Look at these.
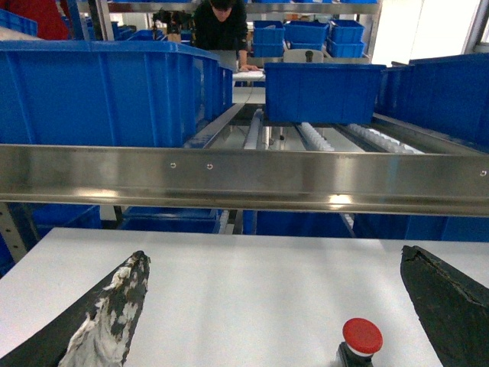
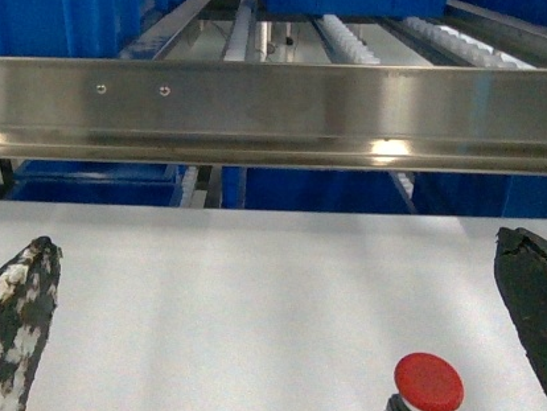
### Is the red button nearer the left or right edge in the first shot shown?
right

